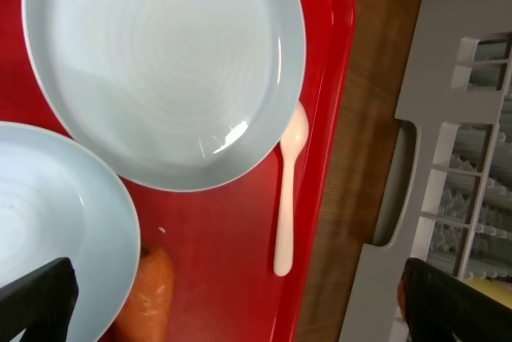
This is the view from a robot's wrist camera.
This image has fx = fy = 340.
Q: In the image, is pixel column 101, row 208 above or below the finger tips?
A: above
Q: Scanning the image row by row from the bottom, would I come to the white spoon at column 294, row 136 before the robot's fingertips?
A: no
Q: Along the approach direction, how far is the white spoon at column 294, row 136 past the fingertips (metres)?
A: 0.191
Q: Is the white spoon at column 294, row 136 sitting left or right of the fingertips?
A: right
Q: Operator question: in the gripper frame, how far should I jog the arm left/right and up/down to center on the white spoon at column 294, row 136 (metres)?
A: right by 0.045 and down by 0.037
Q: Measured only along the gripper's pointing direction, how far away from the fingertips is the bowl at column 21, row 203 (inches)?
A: 2.9
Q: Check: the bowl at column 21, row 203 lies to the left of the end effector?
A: yes
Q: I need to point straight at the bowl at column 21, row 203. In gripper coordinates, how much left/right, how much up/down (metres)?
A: left by 0.114 and down by 0.025
